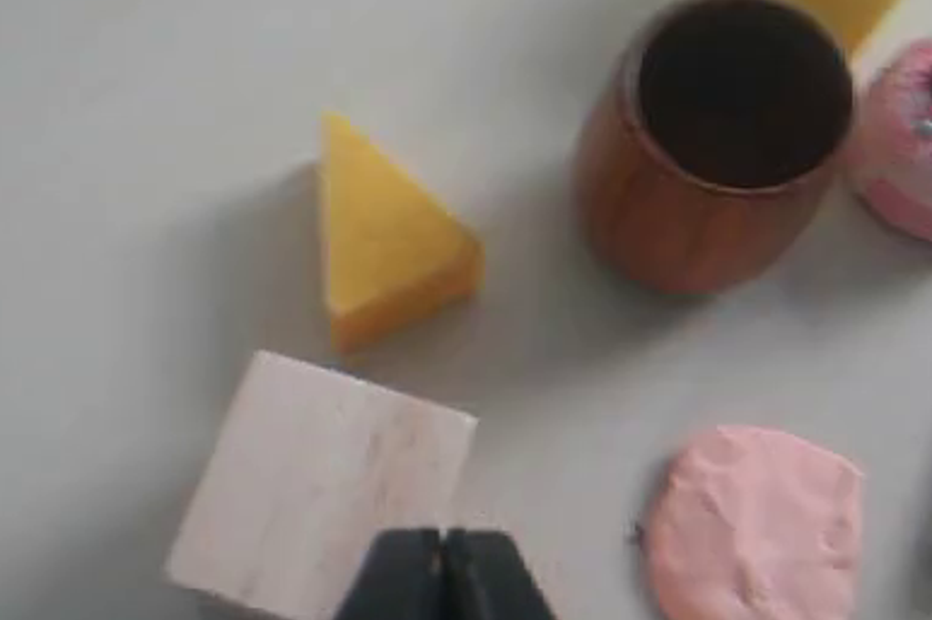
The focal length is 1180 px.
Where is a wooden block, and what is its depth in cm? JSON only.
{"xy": [331, 459], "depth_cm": 29.9}
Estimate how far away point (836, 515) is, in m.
0.355
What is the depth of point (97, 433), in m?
0.360
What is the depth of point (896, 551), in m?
0.359
